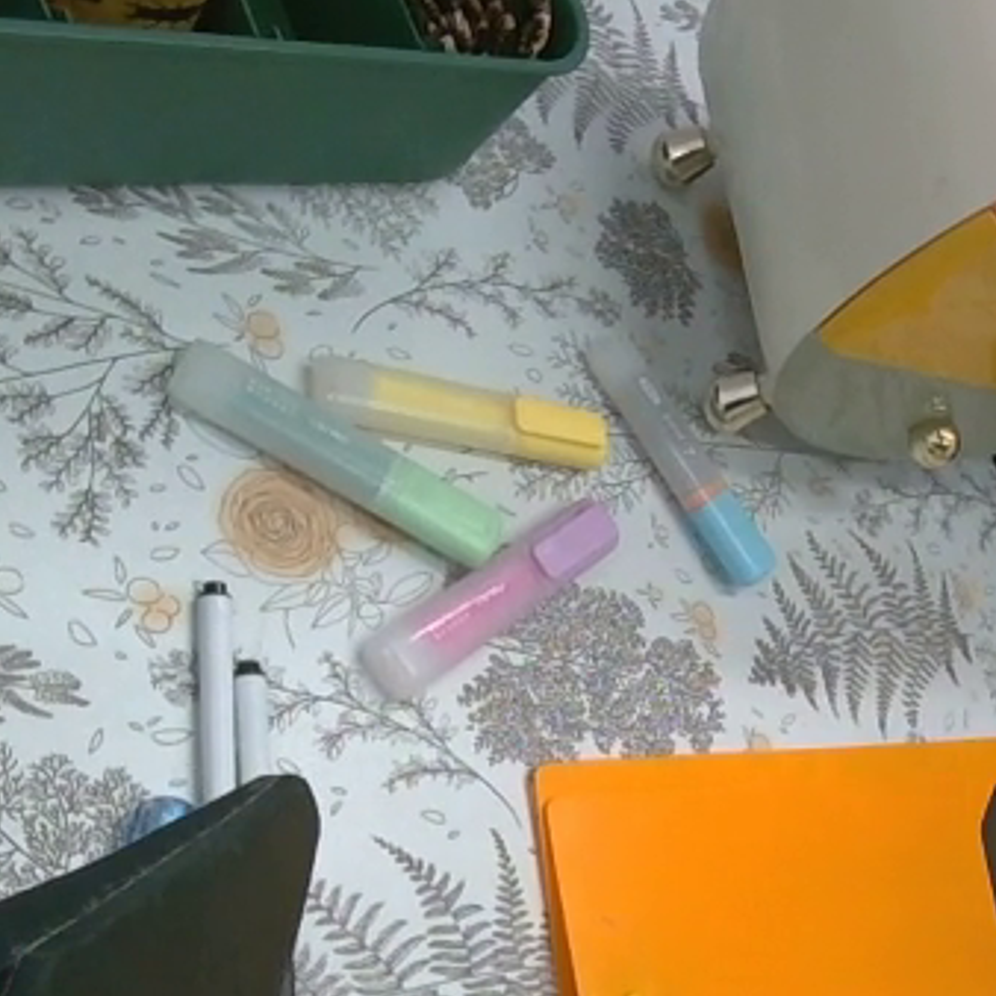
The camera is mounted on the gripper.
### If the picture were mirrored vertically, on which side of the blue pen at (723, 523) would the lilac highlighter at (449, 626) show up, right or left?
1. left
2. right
1

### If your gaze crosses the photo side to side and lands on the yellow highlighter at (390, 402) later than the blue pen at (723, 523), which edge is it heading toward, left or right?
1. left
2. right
1

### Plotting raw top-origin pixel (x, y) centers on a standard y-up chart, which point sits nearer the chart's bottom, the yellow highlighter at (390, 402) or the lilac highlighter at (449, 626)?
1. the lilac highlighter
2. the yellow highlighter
2

